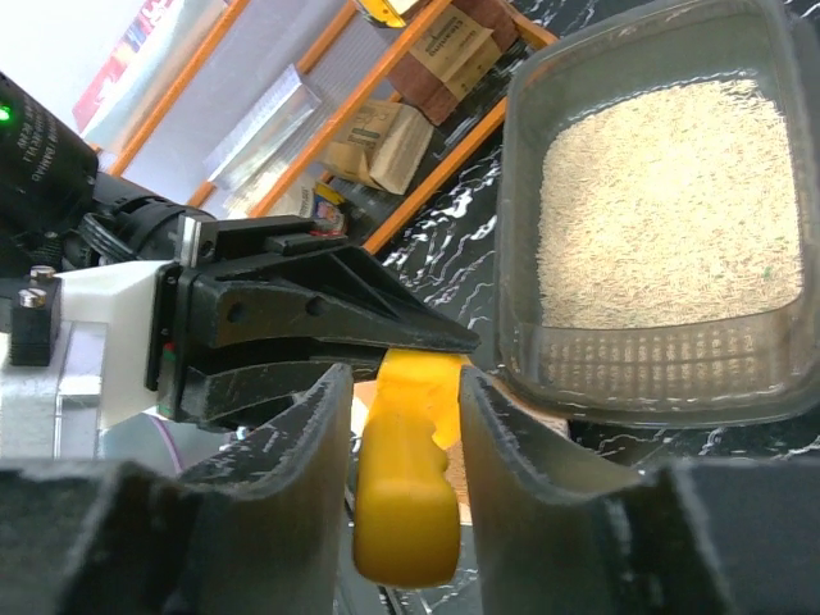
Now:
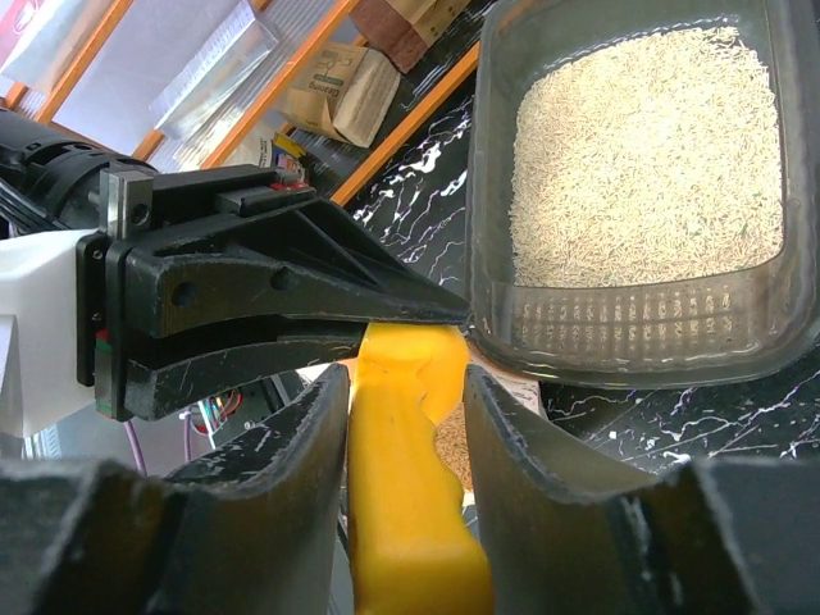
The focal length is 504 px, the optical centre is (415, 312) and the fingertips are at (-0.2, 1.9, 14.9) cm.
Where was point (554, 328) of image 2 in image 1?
[580, 367]
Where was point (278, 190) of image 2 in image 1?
[316, 236]
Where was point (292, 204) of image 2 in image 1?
[327, 248]
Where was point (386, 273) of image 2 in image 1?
[405, 308]
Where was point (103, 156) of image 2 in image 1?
[176, 207]
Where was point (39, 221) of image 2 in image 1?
[126, 256]
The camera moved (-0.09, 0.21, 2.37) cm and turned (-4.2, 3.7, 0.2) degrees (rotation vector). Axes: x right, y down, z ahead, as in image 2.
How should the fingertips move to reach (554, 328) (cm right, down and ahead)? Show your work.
Match in image 1: (580, 367)
Lens distortion: small, but the parallax is too slight for a reliable depth
Depth ~ 39.1 cm
Right of the camera = (x - centre x) * depth / focal length = (554 - 415) * 39.1 / 504 = 10.8 cm
Down from the camera = (y - centre y) * depth / focal length = (328 - 312) * 39.1 / 504 = 1.2 cm
Offset = (right, down, depth) - fingertips = (10.8, 1.2, 39.1) - (-0.2, 1.9, 14.9) = (11.0, -0.7, 24.2) cm
Between the fingers? no
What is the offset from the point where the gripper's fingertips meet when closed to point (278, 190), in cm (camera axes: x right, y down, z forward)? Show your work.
Match in image 1: (316, 236)
Lens distortion: small
Without the rotation = (316, 236) rotated by (4.2, -3.7, -0.2) degrees = (280, 197)
Shift in y = 197 - 190 = 7 px, too small to triangulate
Depth ~ 18.6 cm
Right of the camera = (x - centre x) * depth / focal length = (278 - 415) * 18.6 / 504 = -5.1 cm
Down from the camera = (y - centre y) * depth / focal length = (190 - 312) * 18.6 / 504 = -4.5 cm
Offset = (right, down, depth) - fingertips = (-5.1, -4.5, 18.6) - (-0.2, 1.9, 14.9) = (-4.9, -6.4, 3.7) cm
Between the fingers? no
